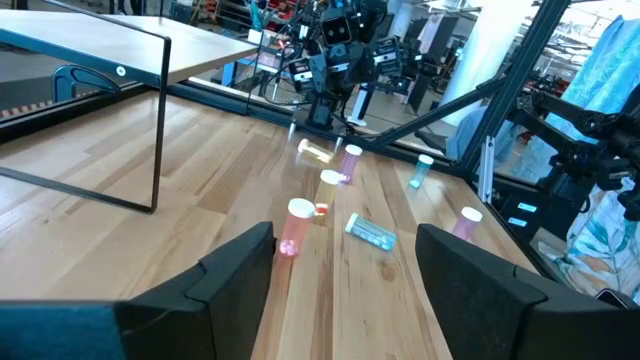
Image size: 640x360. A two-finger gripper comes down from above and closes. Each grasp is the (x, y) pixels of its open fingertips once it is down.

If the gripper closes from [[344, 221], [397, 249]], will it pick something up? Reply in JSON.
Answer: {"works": true}

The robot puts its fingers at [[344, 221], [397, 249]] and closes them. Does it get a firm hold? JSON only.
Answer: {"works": true}

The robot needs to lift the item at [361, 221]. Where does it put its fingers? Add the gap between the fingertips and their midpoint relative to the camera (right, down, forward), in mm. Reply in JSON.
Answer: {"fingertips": [[338, 220], [402, 249]], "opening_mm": 89, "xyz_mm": [62, 68, 420]}

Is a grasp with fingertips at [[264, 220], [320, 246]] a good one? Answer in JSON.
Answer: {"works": true}

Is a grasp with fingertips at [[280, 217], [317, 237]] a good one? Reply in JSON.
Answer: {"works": true}

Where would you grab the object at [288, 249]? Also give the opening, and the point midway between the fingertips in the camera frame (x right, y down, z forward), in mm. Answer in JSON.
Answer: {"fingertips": [[272, 222], [317, 236]], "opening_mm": 49, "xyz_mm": [-28, 49, 339]}

